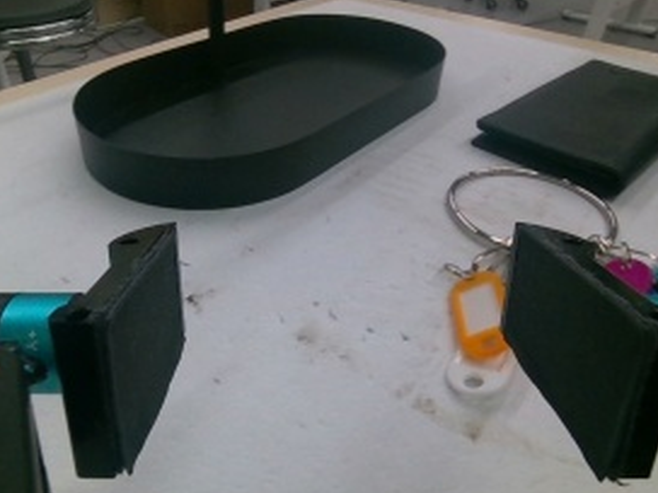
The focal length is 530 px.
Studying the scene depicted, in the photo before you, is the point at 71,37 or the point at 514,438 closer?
the point at 514,438

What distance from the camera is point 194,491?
154 millimetres

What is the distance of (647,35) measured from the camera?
9.078 ft

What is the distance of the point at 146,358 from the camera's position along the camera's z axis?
0.085 meters

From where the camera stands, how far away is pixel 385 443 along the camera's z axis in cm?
17.2

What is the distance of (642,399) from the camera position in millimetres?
75

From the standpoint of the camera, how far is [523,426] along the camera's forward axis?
0.182 m

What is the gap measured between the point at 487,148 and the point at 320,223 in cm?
13.9

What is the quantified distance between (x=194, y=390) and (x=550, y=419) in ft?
0.408

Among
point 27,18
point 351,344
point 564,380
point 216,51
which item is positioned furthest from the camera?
point 27,18

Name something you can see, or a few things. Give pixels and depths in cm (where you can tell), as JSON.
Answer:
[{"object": "keys", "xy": [492, 300]}, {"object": "tray", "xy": [262, 97], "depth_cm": 39.1}]

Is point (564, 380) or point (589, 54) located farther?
point (589, 54)

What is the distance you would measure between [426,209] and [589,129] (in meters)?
0.133

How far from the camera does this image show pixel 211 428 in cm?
17.1

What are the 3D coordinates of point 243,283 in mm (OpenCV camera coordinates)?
(-38, 16, 228)

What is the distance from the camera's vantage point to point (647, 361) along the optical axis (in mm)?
73

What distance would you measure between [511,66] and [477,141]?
16.9 centimetres

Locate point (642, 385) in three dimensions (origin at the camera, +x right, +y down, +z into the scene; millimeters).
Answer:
(43, 19, 74)
